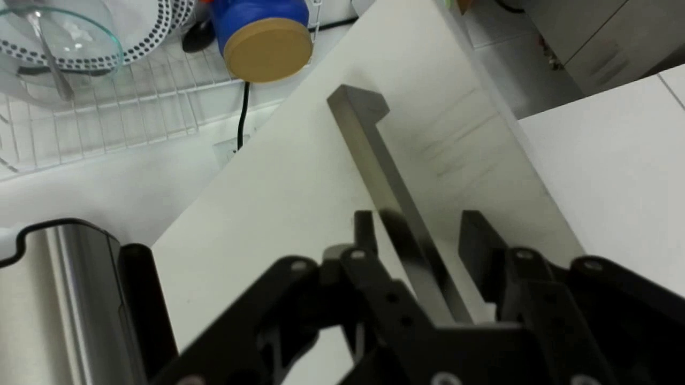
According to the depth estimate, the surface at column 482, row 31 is one hundred three centimetres from the camera.
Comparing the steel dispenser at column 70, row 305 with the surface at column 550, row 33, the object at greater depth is the surface at column 550, row 33.
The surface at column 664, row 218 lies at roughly forty-eight centimetres from the camera.
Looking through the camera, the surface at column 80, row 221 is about fifty-four centimetres away.
